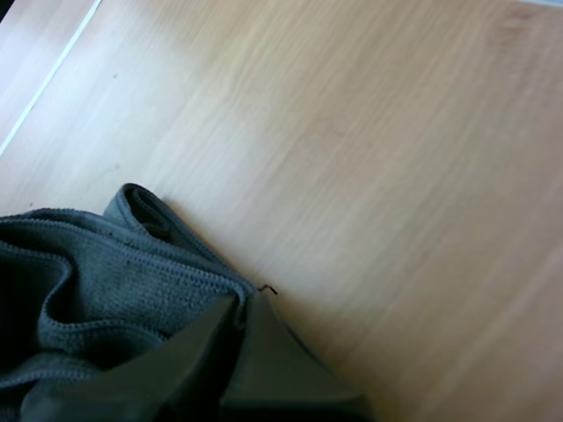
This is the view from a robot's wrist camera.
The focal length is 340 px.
Range to the point at x=470, y=183? Roughly is fine. Tell me briefly.
It's 5 in away.

camera distance: the point at x=355, y=157 less than the point at x=45, y=261? Write 1 for yes and 0 for no.
1

Please report how much more distance separates the camera from the point at x=14, y=165 than from the point at x=230, y=118. Roughly is fine. Tell me briefly.
Around 5 in deeper.

Quick one: the point at x=73, y=109 nearer the lens than the point at x=232, y=66? Write 1 for yes and 0 for no.
0

